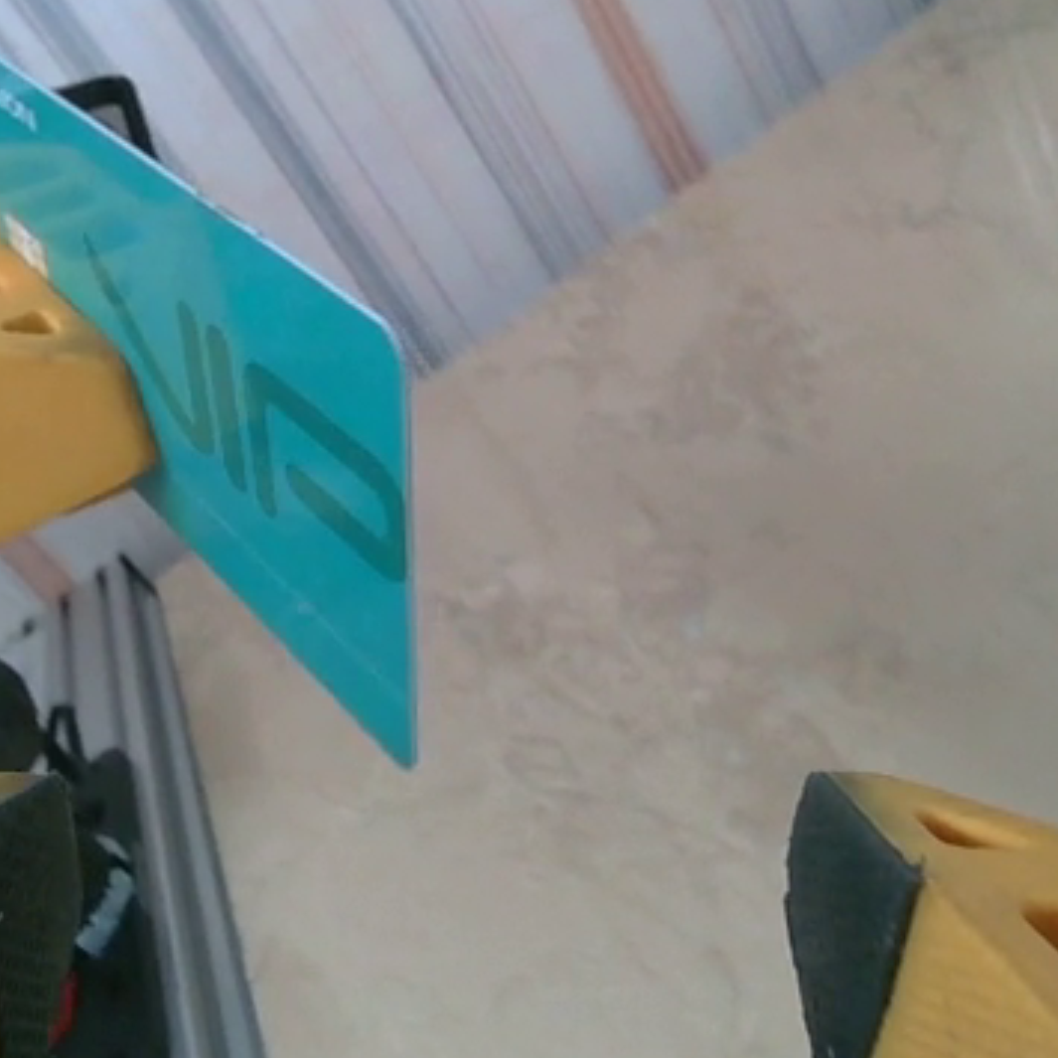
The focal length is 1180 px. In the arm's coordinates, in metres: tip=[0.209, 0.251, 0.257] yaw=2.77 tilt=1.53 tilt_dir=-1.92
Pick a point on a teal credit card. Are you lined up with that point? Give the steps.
Teal credit card: at (272, 388)
Where the gripper would land, going straight down: below the image
Gap right in the image ≈ -0.001 m
Gap up in the image ≈ 0.030 m
Image right, in the arm's axes = (cos(yaw), sin(yaw)) = (cos(2.77), sin(2.77)) = (-0.932, 0.363)
Image up, in the arm's axes = (-sin(yaw), cos(yaw)) = (-0.363, -0.932)
Move = gap right × image right + gap up × image up = -0.001 × (-0.932, 0.363) + 0.030 × (-0.363, -0.932) = (-0.010, -0.028) m
New position = tip + move = (0.209, 0.251) + (-0.010, -0.028) = (0.199, 0.223) m
Distance to move = √((-0.010)² + (-0.028)²) = 0.030 m
Lined up (within 0.02 m)? 0.030 ≥ 0.02, so no
